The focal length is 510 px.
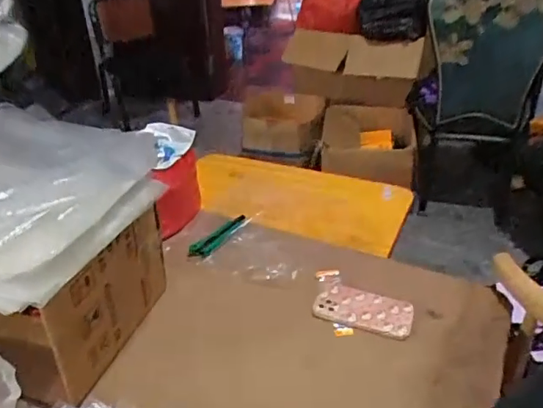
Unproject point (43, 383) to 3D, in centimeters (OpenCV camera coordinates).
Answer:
(-36.9, 29.0, 80.6)

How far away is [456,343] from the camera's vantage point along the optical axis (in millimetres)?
798

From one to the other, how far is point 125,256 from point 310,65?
1556 millimetres

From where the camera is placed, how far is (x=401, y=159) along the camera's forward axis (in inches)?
75.22

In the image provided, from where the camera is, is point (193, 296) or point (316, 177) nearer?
point (193, 296)

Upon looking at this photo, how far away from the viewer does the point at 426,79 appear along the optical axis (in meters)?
2.060

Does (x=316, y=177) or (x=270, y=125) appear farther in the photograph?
(x=270, y=125)

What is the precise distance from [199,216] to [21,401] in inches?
18.89

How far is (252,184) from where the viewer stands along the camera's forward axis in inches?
45.99

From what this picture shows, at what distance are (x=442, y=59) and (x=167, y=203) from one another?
3.704 ft

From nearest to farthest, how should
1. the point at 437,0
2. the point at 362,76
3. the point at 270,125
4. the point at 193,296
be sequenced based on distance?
the point at 193,296
the point at 437,0
the point at 270,125
the point at 362,76

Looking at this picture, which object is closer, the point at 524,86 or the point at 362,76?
the point at 524,86

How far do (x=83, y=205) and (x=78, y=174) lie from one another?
0.145 ft

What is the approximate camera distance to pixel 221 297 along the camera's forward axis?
920mm

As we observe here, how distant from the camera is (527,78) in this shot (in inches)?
67.54

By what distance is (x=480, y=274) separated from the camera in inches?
77.03

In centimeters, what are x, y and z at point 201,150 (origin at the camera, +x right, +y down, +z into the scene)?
(-28.2, -21.7, 201.2)

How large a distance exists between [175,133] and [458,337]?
2.209 feet

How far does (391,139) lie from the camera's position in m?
2.055

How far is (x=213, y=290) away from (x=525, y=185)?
1.433m

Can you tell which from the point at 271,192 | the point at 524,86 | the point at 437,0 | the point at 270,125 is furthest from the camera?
the point at 270,125

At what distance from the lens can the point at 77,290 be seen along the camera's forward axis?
0.661m

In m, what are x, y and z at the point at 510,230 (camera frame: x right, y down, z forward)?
(0.878, 0.095, 1.927)
